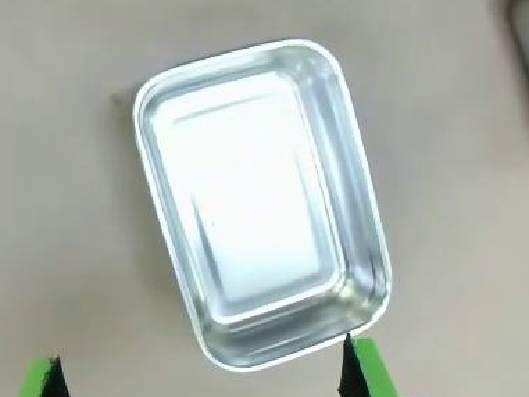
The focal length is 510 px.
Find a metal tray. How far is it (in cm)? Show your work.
Pixel: (247, 133)
Opposite edges: (225, 55), (308, 351)
Size in the image = √((308 − 225)² + (351 − 55)²) = 307 px
True size ≈ 18.8 cm
Distance = focal length × true size ÷ size in the image = 510 × 18.8 ÷ 307 = 31.2 cm
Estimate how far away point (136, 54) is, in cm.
32.3
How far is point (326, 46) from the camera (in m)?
0.34
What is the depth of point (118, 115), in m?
0.33
